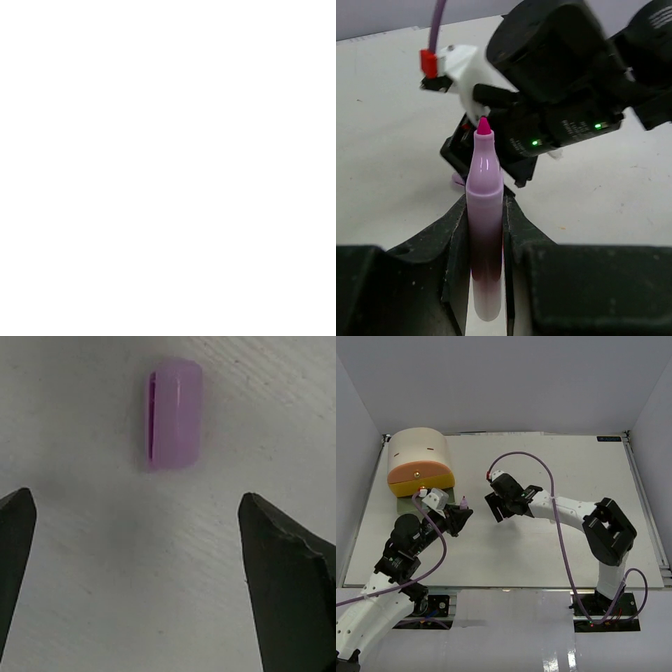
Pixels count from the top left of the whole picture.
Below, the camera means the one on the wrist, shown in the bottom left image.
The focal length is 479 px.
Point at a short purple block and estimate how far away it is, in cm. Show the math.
Location: (174, 413)
Edges: (146, 413), (201, 416)
Apparent span = sqrt((201 - 146)**2 + (416 - 413)**2) = 55 px
True span ~ 2.1 cm
Distance from the camera = focal length * true span / apparent span = 479 * 2.1 / 55 = 18.3 cm
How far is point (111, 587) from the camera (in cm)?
21.3
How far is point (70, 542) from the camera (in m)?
0.207
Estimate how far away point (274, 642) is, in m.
0.108
